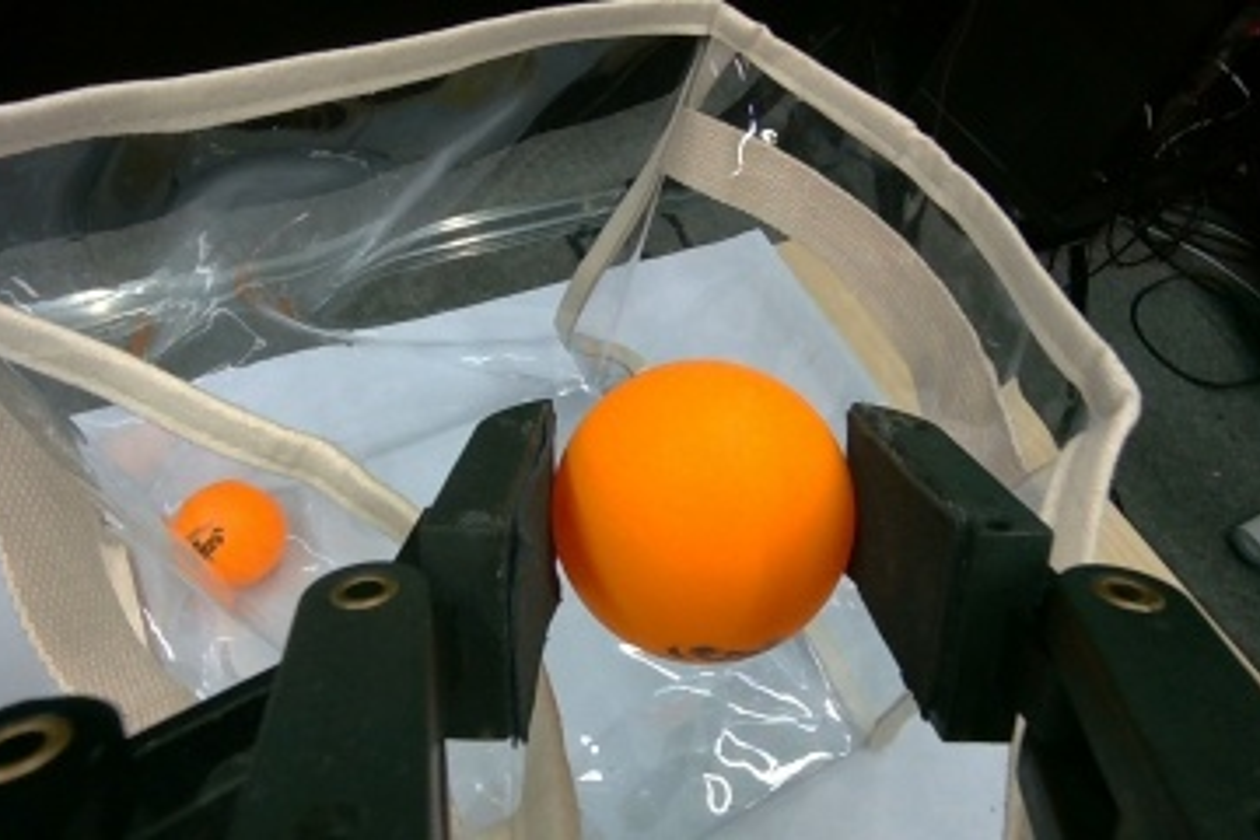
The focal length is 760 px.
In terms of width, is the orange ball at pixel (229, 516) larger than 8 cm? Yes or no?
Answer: no
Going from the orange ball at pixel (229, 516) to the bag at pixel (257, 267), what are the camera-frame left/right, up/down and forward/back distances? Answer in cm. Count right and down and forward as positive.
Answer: [+4.1, -7.9, -6.1]
